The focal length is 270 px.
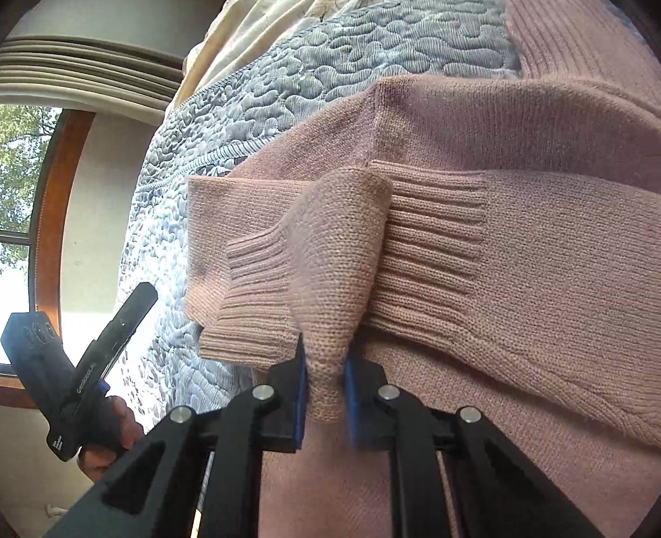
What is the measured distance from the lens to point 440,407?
11.3 centimetres

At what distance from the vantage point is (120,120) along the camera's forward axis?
0.759 meters

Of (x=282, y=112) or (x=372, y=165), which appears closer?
(x=372, y=165)

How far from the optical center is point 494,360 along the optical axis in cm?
10.0

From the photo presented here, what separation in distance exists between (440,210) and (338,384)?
9.6cm

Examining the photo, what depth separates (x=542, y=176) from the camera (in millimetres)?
97

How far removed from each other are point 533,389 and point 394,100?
0.178m

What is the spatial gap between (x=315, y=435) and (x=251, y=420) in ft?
0.358

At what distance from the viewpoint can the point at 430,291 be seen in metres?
0.125

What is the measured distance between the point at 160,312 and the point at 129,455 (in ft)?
1.075

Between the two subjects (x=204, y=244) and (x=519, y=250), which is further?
(x=204, y=244)

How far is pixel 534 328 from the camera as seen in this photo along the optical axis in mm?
95

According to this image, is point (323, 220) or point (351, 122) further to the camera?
point (351, 122)

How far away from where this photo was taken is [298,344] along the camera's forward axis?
11.4 cm

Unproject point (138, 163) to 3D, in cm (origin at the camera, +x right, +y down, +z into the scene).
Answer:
(-84.7, -47.8, 89.1)

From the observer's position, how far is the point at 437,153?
135mm

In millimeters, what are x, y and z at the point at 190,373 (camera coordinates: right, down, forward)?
(-156, 116, 251)

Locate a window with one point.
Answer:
(2, 209)
